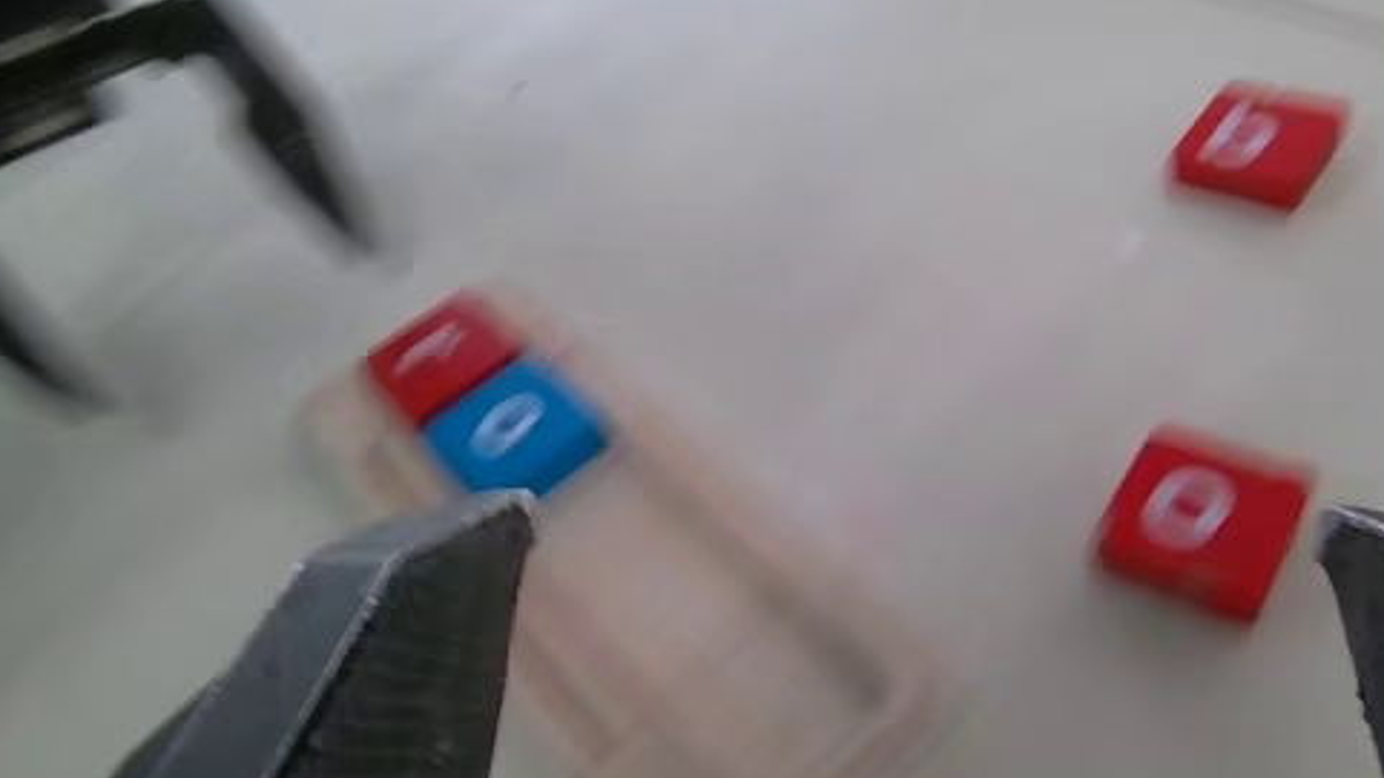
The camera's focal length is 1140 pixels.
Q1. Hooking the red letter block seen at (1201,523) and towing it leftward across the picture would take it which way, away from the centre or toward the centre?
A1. toward the centre

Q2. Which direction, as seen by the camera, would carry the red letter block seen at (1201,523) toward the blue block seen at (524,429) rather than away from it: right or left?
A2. left

